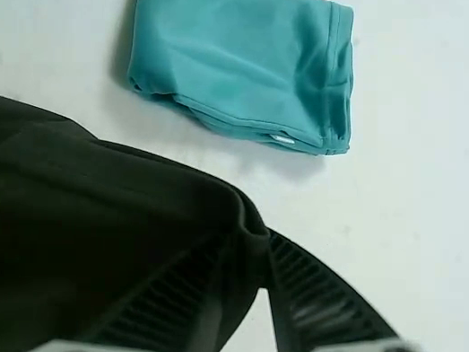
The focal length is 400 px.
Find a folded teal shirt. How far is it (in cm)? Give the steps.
Location: (245, 59)
Edges: (132, 28), (353, 78)
Apparent span = sqrt((353 - 132)**2 + (78 - 28)**2) = 227 px
Actual span ~ 15.6 cm
Distance from the camera = focal length * actual span / apparent span = 400 * 15.6 / 227 = 27.5 cm
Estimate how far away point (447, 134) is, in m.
0.391
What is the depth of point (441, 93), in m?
0.401
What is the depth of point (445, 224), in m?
0.362
